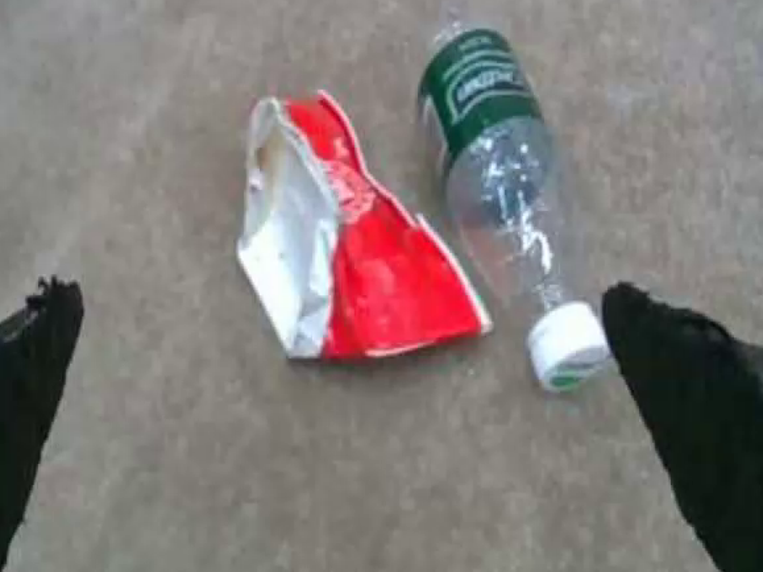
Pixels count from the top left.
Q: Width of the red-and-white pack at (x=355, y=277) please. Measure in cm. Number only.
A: 8.5
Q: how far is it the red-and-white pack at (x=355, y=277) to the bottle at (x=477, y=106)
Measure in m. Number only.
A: 0.090
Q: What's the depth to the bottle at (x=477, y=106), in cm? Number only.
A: 31.7
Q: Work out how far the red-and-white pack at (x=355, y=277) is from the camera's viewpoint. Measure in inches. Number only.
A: 12.0
